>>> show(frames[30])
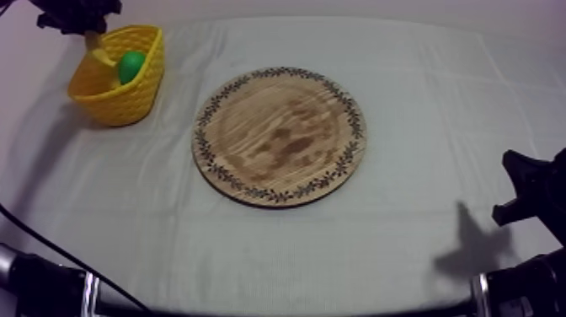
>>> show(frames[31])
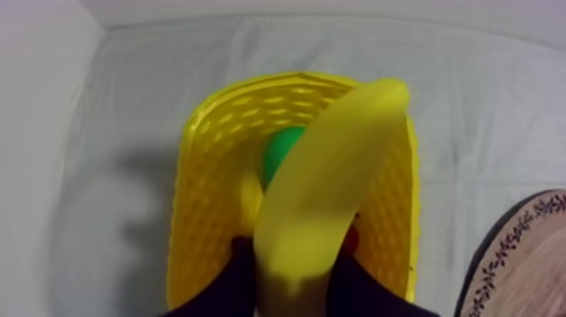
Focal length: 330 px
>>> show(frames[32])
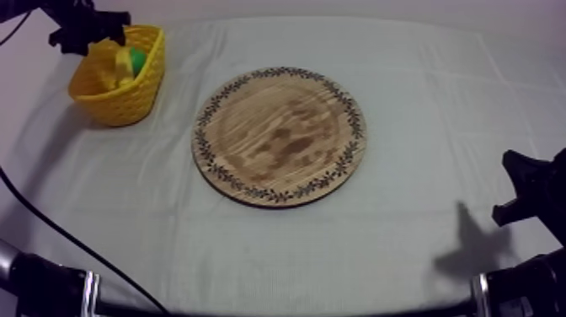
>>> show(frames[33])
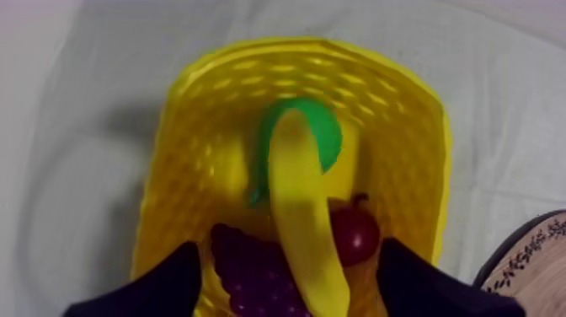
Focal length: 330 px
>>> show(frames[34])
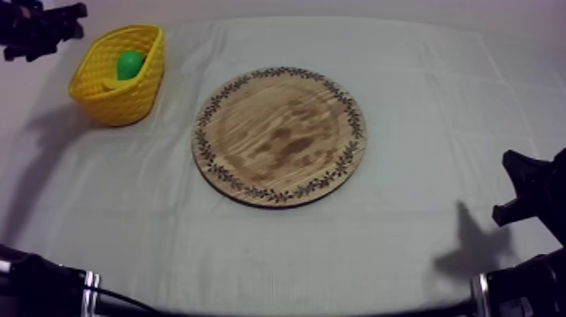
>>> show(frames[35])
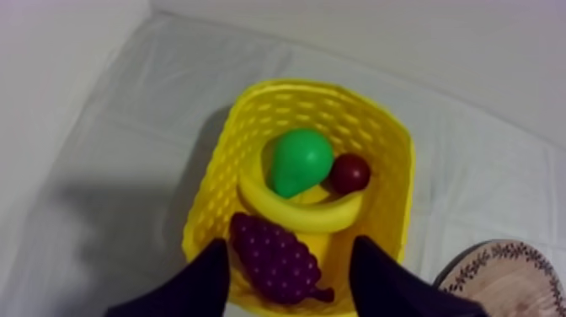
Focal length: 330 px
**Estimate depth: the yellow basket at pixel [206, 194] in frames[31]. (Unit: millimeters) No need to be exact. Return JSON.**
{"estimate_mm": 291}

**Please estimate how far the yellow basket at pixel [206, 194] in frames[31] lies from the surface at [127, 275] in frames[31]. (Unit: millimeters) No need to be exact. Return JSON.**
{"estimate_mm": 176}

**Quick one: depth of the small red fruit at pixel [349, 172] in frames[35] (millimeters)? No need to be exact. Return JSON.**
{"estimate_mm": 380}

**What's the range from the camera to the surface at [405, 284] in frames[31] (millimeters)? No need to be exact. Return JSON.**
{"estimate_mm": 225}

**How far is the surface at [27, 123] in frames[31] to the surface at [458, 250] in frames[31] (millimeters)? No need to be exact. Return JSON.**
{"estimate_mm": 555}

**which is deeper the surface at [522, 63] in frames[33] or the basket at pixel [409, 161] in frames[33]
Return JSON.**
{"estimate": "surface at [522, 63] in frames[33]"}

